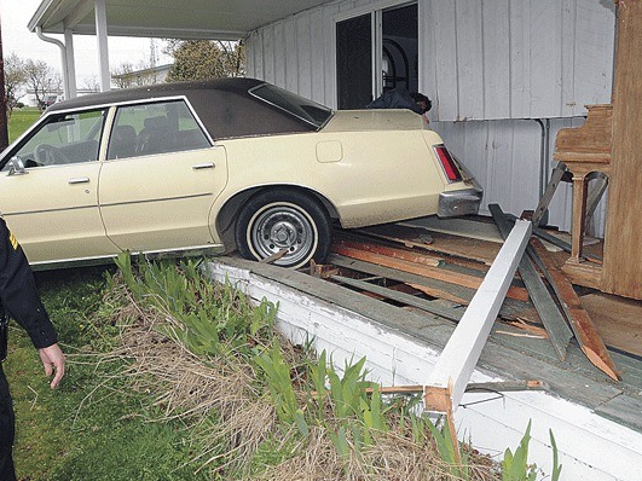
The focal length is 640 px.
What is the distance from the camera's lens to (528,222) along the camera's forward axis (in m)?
4.64

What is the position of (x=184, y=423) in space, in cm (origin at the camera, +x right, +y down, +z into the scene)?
(-73, 98, 346)

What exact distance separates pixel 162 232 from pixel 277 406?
2136 millimetres

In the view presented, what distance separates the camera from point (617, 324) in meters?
2.99

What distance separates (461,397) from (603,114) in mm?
1635

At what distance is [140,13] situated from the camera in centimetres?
931

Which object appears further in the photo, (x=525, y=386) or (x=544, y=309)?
(x=544, y=309)

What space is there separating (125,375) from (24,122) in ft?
99.0

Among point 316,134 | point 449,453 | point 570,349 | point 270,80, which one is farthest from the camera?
point 270,80

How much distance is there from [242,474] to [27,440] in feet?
4.40

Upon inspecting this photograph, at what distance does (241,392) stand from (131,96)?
2.65 metres

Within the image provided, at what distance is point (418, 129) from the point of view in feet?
15.4

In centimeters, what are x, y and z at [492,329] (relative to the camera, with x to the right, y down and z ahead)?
(81, 42, 304)

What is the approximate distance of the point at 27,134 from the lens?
4888 mm

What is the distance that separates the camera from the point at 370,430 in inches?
101

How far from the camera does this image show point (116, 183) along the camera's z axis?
4675 millimetres

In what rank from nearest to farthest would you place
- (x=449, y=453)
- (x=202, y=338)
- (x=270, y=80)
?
(x=449, y=453), (x=202, y=338), (x=270, y=80)

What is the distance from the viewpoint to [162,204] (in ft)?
15.3

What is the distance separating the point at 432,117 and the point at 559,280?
11.7 feet

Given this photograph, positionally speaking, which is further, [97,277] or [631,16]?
[97,277]

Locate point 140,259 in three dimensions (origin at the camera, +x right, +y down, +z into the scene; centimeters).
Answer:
(-135, 14, 482)

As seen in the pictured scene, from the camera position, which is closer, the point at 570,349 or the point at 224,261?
the point at 570,349

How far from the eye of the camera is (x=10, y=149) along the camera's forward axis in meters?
4.85
